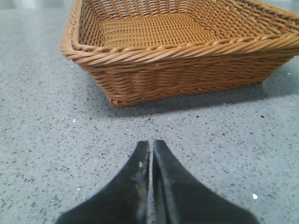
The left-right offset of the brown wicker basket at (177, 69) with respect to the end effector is 25 millimetres right.
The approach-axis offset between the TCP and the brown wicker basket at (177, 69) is 89 millimetres.
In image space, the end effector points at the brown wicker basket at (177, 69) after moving up.
